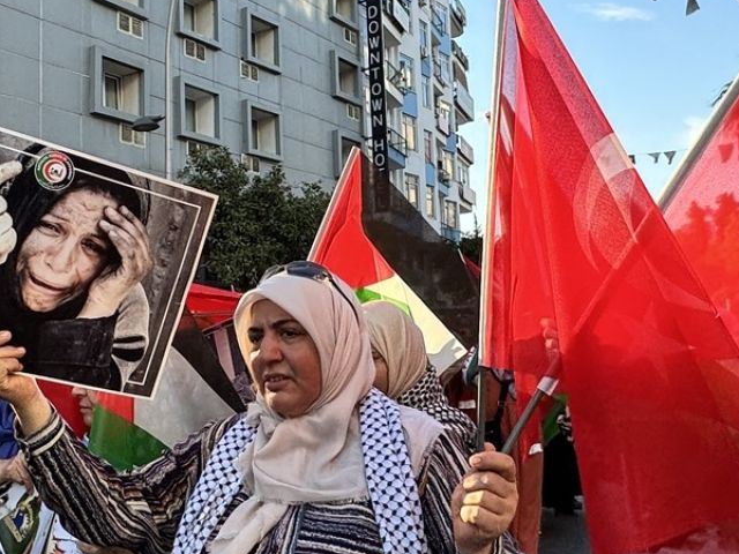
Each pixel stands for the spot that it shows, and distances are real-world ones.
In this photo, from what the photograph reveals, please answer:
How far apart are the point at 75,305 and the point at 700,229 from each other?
1.56 meters

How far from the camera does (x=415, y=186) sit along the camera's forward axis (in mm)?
35013

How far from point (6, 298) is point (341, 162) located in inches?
973

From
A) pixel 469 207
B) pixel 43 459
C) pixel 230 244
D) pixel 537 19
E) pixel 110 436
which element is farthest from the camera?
pixel 469 207

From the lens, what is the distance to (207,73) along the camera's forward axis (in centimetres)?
2098

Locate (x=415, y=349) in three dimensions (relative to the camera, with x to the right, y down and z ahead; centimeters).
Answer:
(16, 26, 325)

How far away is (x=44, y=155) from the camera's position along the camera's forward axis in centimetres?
205

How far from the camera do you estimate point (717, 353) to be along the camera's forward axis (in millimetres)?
1891

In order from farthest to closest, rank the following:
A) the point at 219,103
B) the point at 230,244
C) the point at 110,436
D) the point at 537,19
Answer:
1. the point at 219,103
2. the point at 230,244
3. the point at 110,436
4. the point at 537,19

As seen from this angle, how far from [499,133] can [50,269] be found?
114 cm

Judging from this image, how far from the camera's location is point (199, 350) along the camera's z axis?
3.21 metres

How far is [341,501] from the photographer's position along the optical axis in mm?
1891

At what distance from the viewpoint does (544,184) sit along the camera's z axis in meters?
2.15

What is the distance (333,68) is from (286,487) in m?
25.2

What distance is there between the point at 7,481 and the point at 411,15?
3560 centimetres

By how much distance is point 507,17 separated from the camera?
89.1 inches

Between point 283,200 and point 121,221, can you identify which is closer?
point 121,221

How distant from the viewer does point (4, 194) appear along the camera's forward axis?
2.02m

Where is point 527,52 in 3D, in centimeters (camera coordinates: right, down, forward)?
(38, -55, 223)

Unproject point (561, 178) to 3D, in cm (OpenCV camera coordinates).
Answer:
(45, -23, 213)

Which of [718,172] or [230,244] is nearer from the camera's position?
[718,172]

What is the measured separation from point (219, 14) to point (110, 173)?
2064 centimetres

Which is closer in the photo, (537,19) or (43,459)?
(43,459)
